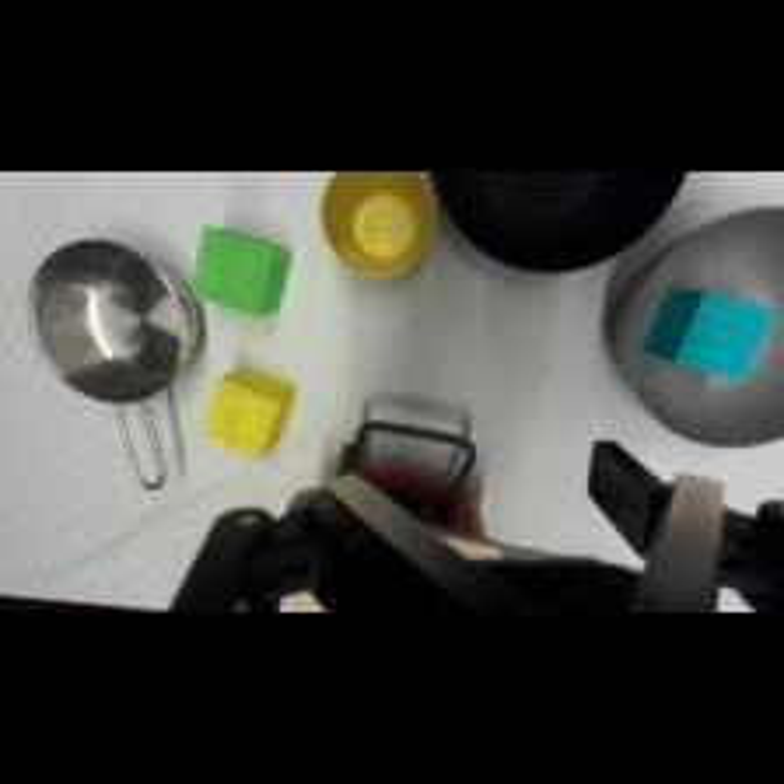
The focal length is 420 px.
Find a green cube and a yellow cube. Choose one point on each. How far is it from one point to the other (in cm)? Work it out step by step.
Green cube: pixel (243, 271), depth ~ 33.6 cm
Yellow cube: pixel (250, 411), depth ~ 36.4 cm
Gap in the image plane ~ 11.2 cm
Depth gap = 36.4 - 33.6 = 2.8 cm
Total distance = sqrt(gap in the image plane**2 + depth gap**2) = sqrt(11.2**2 + 2.8**2) = 11.5 cm
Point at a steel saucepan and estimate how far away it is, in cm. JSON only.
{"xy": [110, 327], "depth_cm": 40.1}
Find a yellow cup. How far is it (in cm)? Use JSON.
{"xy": [379, 222], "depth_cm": 36.5}
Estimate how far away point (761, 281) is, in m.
0.361
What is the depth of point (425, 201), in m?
0.334
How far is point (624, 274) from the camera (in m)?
0.371
